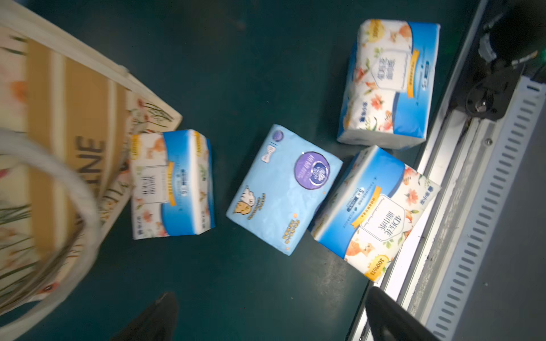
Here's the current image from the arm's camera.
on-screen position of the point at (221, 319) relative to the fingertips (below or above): below
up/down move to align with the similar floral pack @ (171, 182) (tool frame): 2.4 centimetres down
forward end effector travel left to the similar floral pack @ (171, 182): 15.0 centimetres
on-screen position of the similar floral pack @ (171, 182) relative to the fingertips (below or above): above
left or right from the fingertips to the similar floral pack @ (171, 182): left
